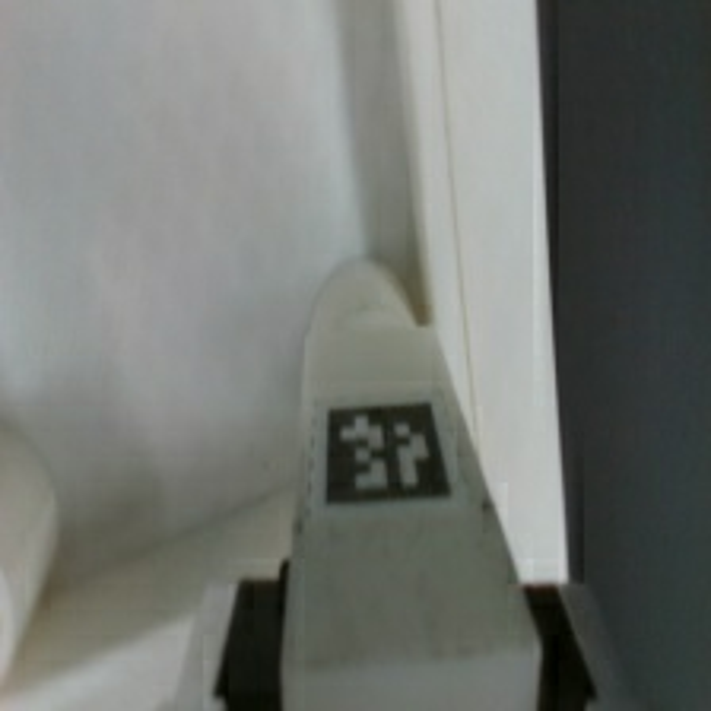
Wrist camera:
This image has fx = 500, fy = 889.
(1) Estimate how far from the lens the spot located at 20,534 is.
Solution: It's about 14 cm away.
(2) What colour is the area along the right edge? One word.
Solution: Grey
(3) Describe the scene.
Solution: A gripper with dark pads holds a long white part with a rounded far end and a printed square marker on it. Behind it are pale surfaces and a white edge, with a dark grey area along the right. Part of another rounded white object shows at the left edge.
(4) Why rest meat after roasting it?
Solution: Resting lets the juices settle so that less runs out when the meat is cut.
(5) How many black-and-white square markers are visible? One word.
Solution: One
